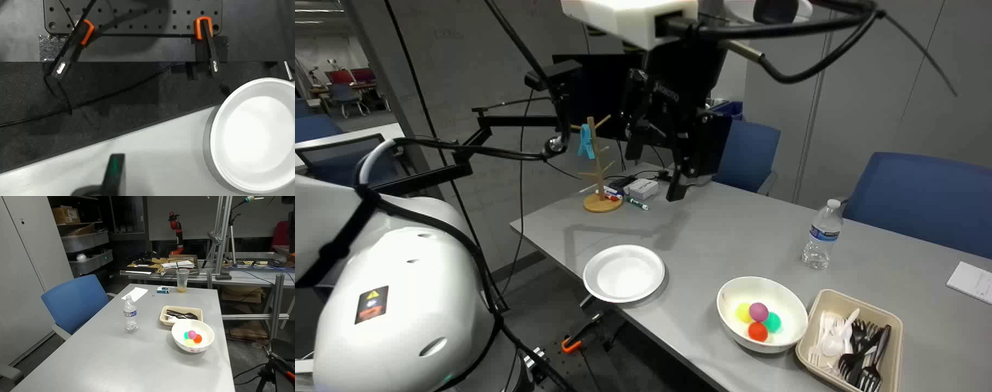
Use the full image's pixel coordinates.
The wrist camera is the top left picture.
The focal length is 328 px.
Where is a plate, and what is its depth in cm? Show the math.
Location: (260, 135)
Edges: (233, 187), (293, 83)
Apparent size = √((293 − 233)² + (187 − 83)²) = 120 px
Actual size ≈ 22.5 cm
Distance from the camera = focal length × actual size / apparent size = 328 × 22.5 / 120 = 61.5 cm
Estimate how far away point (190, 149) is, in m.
0.628
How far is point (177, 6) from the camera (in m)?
0.570
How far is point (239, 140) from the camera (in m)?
0.641
